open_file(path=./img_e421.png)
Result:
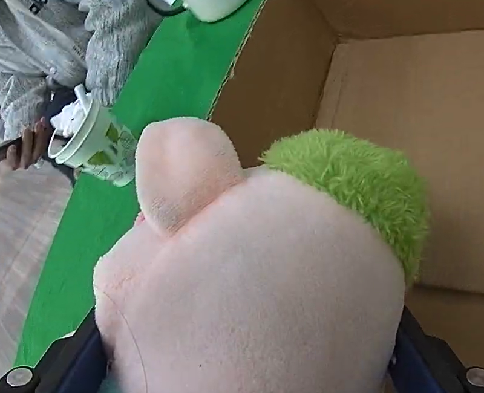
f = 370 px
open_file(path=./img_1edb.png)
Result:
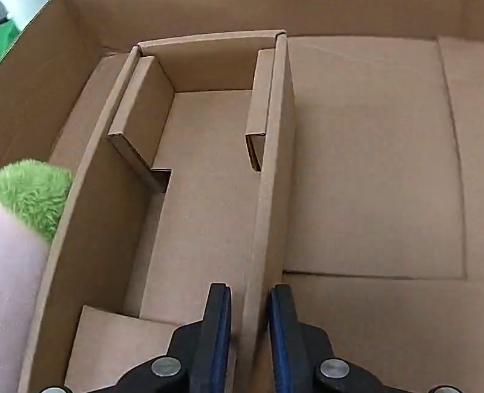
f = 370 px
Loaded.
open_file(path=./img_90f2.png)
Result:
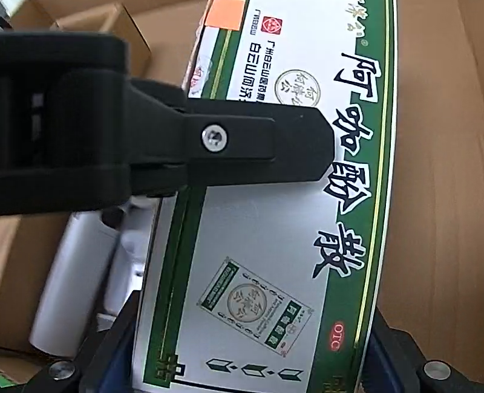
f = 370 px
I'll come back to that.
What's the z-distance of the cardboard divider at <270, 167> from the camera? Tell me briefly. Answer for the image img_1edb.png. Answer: 143 millimeters or so.
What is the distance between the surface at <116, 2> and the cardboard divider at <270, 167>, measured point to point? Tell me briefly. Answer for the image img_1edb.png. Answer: About 187 millimeters, straight-line.
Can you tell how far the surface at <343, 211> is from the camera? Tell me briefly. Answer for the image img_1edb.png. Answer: Looks like 176 millimeters.
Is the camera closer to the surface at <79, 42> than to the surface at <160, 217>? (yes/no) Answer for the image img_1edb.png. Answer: No
